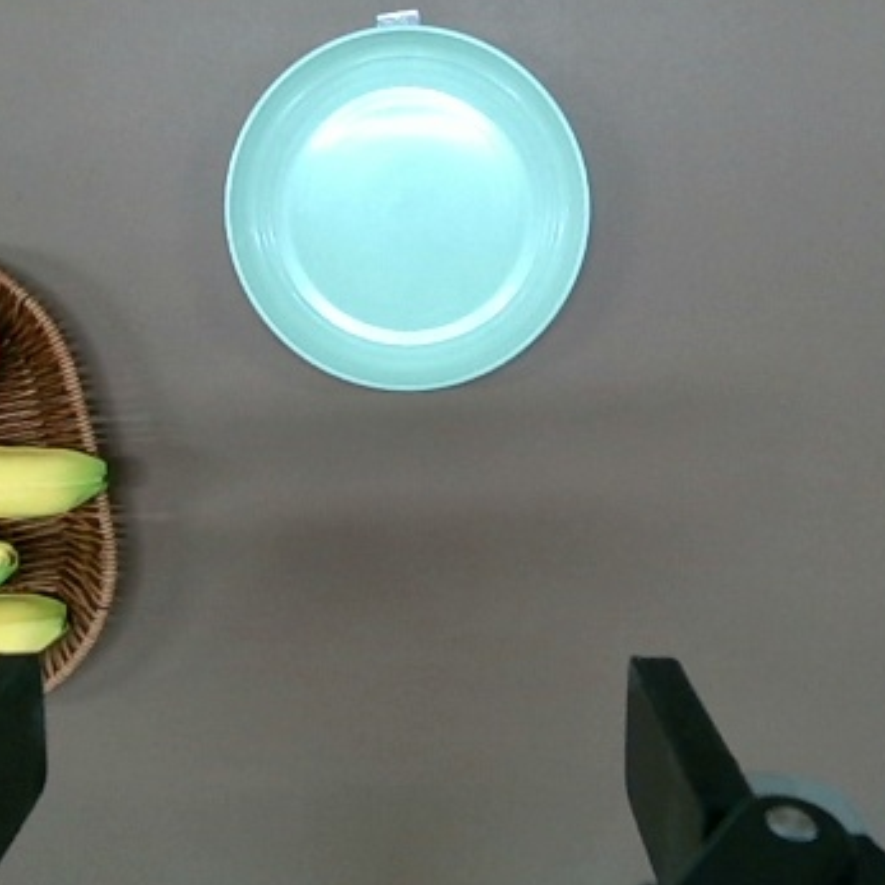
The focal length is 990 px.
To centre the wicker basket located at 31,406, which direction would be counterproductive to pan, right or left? right
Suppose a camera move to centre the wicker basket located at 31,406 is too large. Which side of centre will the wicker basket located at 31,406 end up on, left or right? right
